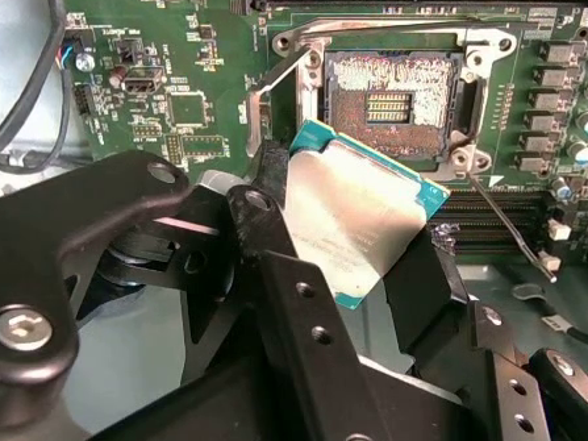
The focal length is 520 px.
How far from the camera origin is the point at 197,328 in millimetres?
110

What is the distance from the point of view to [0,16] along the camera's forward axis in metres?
0.235

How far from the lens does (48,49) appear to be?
20.5 cm

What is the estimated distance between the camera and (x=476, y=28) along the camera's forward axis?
0.215 metres

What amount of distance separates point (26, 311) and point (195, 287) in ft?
0.167

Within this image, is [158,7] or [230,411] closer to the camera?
[230,411]

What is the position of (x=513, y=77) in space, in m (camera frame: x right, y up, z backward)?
(0.096, 0.063, -0.226)

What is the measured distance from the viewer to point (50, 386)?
6.1 centimetres

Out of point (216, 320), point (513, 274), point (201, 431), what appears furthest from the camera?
point (513, 274)

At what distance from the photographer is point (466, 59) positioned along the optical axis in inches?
8.66

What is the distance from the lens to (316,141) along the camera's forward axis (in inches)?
5.40

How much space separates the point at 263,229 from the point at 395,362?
0.483 feet

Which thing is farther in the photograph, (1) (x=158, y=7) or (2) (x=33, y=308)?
(1) (x=158, y=7)

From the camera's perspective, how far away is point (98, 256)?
0.090 metres

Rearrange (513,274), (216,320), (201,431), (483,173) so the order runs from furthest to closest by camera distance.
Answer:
(513,274)
(483,173)
(216,320)
(201,431)

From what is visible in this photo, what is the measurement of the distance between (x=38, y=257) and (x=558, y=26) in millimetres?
220

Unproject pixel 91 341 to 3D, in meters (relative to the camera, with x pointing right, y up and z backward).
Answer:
(-0.096, -0.057, -0.247)

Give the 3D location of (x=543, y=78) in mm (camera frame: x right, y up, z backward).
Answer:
(108, 61, -221)

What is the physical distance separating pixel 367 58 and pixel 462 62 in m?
0.041

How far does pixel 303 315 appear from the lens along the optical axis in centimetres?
8.2

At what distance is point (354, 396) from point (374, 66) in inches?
7.16

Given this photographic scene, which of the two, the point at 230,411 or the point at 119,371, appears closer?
the point at 230,411

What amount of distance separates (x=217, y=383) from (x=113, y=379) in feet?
0.577
